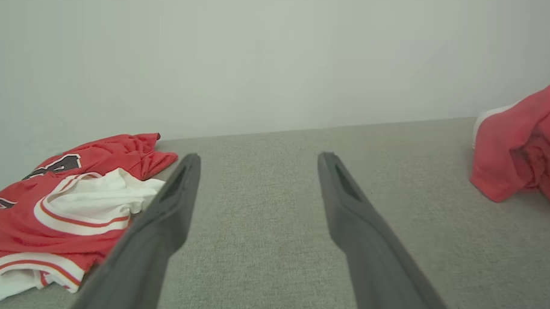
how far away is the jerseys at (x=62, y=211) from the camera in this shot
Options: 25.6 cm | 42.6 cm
25.6 cm

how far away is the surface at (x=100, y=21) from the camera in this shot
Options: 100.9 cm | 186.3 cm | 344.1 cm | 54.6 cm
54.6 cm

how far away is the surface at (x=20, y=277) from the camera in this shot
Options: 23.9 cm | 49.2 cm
23.9 cm

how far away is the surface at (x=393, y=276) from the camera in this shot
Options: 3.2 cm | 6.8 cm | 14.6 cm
6.8 cm

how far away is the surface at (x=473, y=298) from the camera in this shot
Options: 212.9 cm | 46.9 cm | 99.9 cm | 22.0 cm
22.0 cm

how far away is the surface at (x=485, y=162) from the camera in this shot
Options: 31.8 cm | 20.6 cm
31.8 cm

